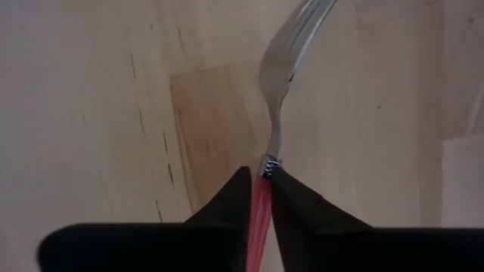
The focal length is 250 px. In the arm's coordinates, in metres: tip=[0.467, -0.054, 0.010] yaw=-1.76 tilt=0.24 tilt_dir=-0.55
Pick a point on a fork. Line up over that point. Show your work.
Fork: pixel (295, 35)
Going straight down, the gripper lands at: (260, 170)
Error right in the image ~ 0.014 m
Error up in the image ~ 0.066 m
Image right, in the arm's axes = (cos(yaw), sin(yaw)) = (cos(-1.76), sin(-1.76)) = (-0.188, -0.982)
Image up, in the arm's axes = (-sin(yaw), cos(yaw)) = (0.982, -0.188)
Move = error right * image right + error up * image up = 0.014 * (-0.188, -0.982) + 0.066 * (0.982, -0.188) = (0.062, -0.026) m
New position = tip + move = (0.467, -0.054) + (0.062, -0.026) = (0.529, -0.080) m
Distance to move = sqrt(0.062**2 + (-0.026)**2) = 0.067 m
Lined up before moving (within 0.02 m)? 0.067 >= 0.02, so no
